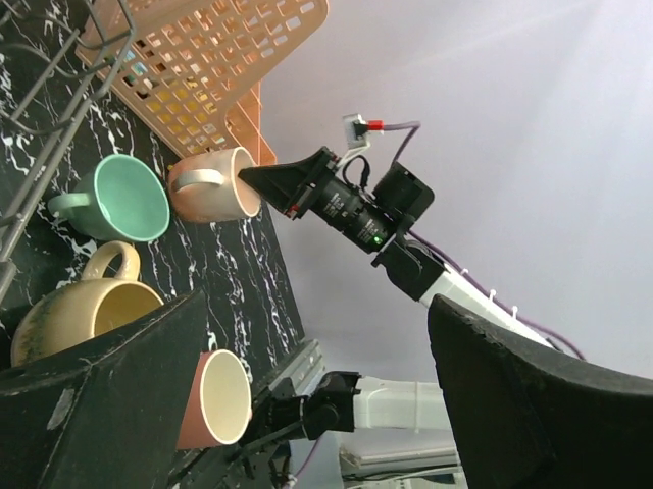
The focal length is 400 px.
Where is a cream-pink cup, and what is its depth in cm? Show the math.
Pixel: (218, 408)
Edge pixels: (209, 446), (233, 354)
Apparent size = √((233 - 209)² + (446 - 354)²) = 95 px
Physical size ≈ 8.3 cm
Depth = focal length · physical size / apparent size = 400 · 8.3 / 95 = 34.9 cm
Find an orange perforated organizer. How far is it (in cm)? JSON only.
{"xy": [200, 56], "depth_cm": 45.3}
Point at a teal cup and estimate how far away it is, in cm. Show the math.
Pixel: (118, 203)
Edge pixels: (84, 233), (157, 178)
Apparent size = √((157 - 84)² + (233 - 178)²) = 91 px
Physical size ≈ 9.2 cm
Depth = focal length · physical size / apparent size = 400 · 9.2 / 91 = 40.4 cm
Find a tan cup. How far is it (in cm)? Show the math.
Pixel: (207, 191)
Edge pixels: (207, 153), (219, 221)
Apparent size = √((219 - 207)² + (221 - 153)²) = 69 px
Physical size ≈ 8.4 cm
Depth = focal length · physical size / apparent size = 400 · 8.4 / 69 = 48.7 cm
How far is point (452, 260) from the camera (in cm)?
80.4
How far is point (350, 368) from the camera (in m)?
0.892
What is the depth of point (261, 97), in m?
0.889
